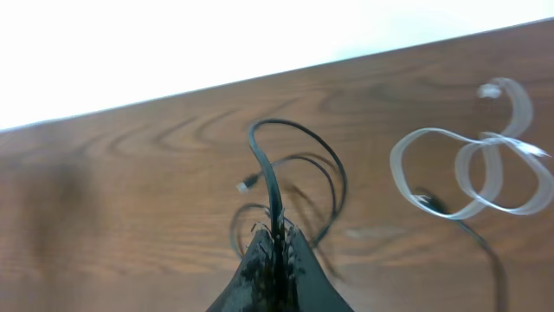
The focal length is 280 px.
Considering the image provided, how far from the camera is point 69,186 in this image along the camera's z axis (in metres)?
0.583

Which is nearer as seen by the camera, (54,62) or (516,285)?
(516,285)

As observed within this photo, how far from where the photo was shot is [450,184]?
0.396 m

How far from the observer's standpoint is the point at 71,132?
64.1 cm

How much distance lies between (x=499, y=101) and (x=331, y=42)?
0.888ft

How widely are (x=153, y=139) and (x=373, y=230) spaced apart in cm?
44.3

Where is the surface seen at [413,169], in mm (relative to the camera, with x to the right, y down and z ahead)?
(207, 22, 417)

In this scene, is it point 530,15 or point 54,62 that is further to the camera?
point 54,62

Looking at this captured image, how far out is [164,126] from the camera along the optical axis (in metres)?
0.573

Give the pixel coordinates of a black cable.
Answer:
(270, 177)

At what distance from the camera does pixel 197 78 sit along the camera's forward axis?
0.550 m

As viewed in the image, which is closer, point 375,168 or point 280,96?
point 375,168

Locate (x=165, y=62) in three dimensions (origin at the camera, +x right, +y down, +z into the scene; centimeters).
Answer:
(-19.7, -16.7, 50.8)

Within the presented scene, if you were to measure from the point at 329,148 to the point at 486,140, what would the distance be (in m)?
0.226

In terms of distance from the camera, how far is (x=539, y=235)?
1.145ft

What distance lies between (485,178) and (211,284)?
42.8cm

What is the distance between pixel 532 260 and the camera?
342 mm

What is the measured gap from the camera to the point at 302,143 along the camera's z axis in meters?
0.479
